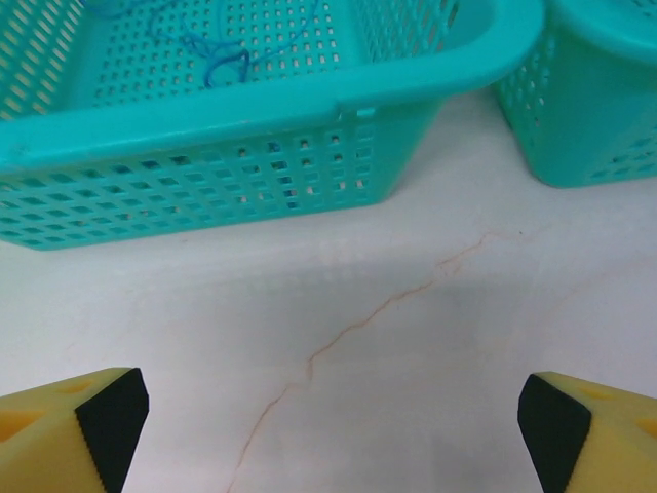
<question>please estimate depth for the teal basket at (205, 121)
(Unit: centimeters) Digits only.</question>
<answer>10.1</answer>
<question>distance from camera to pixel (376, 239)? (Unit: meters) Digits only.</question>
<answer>0.198</answer>
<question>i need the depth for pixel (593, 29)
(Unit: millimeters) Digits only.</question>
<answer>105</answer>
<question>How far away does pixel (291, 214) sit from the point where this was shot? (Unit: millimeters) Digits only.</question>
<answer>199</answer>
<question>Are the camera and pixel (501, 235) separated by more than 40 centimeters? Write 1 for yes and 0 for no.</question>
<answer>0</answer>
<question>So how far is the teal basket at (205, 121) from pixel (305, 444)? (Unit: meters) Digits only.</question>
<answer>0.124</answer>
